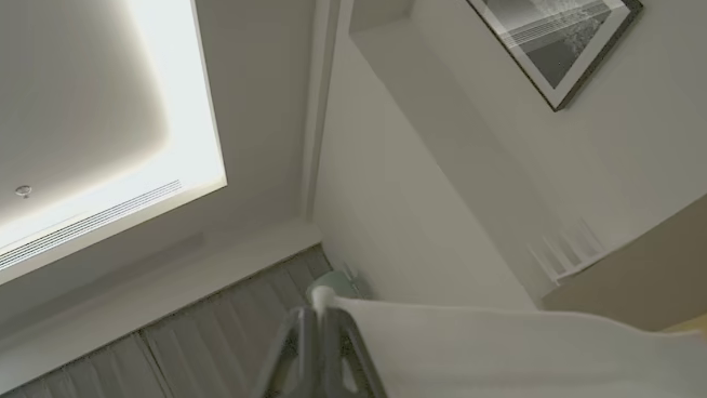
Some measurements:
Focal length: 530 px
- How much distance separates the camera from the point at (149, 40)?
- I'd estimate 2.192 m.
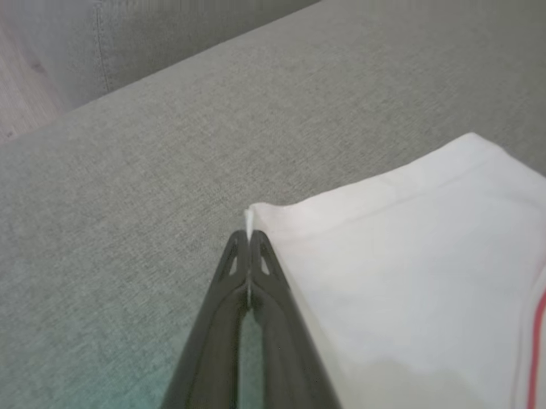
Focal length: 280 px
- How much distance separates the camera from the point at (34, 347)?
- I'd estimate 0.084 m.
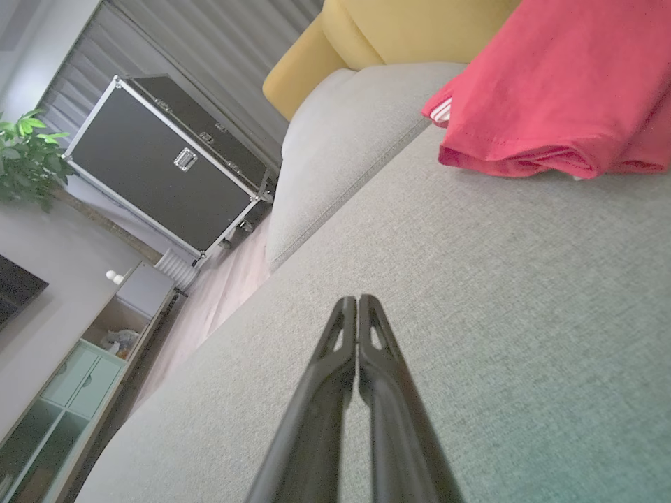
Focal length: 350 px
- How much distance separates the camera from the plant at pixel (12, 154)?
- I'd estimate 2.695 m.
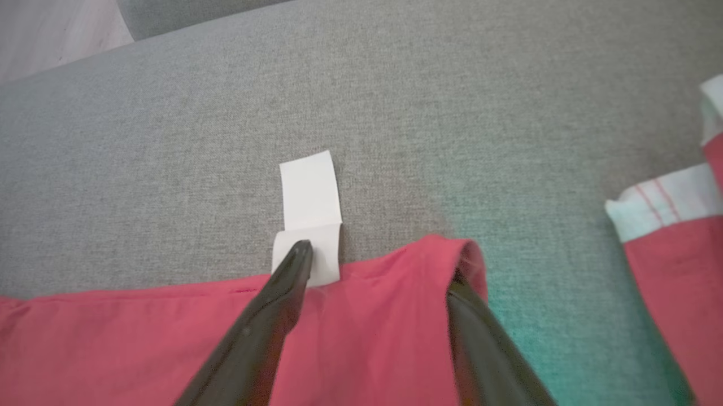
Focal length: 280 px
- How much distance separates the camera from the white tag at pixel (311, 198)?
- I'd estimate 0.121 m.
